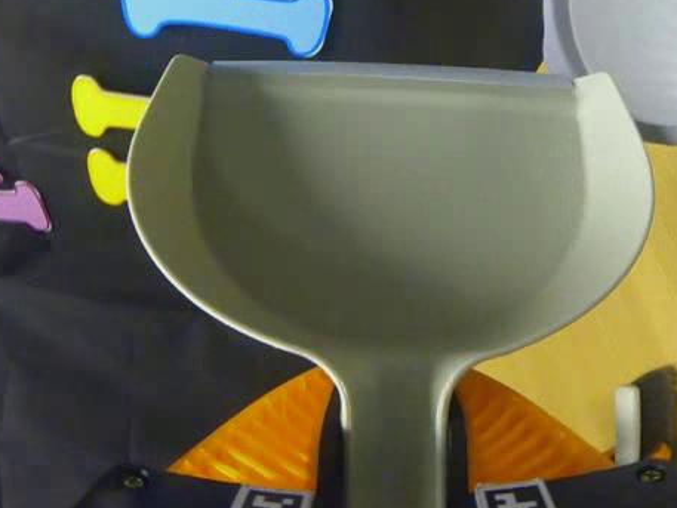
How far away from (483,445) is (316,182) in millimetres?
111

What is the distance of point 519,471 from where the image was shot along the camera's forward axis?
88 millimetres

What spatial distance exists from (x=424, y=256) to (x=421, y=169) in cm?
3.5

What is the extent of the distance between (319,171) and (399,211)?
3.2cm

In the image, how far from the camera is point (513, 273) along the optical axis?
0.500 feet

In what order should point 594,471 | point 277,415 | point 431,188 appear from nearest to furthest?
1. point 594,471
2. point 277,415
3. point 431,188

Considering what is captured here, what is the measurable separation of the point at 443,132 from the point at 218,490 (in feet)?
0.474

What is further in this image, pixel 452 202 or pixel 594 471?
pixel 452 202

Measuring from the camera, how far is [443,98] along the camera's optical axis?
0.530 ft

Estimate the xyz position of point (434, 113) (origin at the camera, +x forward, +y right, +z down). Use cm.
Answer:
(16.2, 3.5, -5.7)

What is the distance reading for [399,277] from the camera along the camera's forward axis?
15.7cm

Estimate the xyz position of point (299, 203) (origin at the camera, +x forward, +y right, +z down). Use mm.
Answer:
(164, -13, -20)

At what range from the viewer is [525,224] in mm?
154

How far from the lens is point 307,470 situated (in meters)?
0.095

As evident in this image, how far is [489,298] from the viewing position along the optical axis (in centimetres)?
15.2

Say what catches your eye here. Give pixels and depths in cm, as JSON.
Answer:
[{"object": "dustpan", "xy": [382, 190], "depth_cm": 16.2}]

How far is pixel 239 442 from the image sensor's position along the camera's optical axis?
10.4 centimetres

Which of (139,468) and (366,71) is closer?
(139,468)
